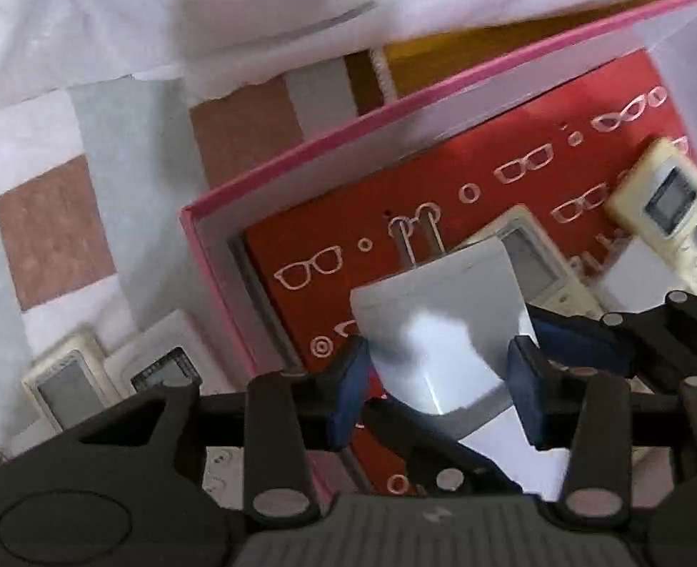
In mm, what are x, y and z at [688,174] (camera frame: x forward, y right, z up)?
(242, 182, 56)

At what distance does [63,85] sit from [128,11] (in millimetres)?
68

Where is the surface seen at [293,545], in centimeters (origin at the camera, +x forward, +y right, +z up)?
(5.9, -0.8, -3.2)

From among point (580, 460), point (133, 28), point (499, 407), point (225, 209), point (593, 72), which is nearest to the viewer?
point (580, 460)

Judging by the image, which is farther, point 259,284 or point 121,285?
point 121,285

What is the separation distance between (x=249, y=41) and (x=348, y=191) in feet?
0.308

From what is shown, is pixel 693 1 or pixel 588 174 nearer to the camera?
pixel 693 1

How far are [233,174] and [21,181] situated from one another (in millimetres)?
132

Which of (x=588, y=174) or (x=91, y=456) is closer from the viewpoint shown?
(x=91, y=456)

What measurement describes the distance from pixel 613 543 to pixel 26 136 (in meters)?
0.322

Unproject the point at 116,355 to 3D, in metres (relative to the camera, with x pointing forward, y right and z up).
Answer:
(0.254, -0.119, -0.039)

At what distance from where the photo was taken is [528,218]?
247 millimetres

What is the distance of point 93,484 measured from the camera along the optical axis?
0.067 m

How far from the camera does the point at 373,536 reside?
0.191 ft

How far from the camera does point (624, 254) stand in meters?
0.241

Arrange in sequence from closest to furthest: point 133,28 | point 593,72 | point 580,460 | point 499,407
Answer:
point 580,460 < point 499,407 < point 133,28 < point 593,72

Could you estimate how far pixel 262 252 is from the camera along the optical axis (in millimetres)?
239

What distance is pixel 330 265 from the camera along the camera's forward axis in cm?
24.4

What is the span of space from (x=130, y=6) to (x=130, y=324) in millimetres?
158

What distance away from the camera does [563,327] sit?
0.626 feet

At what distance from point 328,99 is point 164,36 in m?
0.095

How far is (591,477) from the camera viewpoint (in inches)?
2.50

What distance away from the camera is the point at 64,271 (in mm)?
267
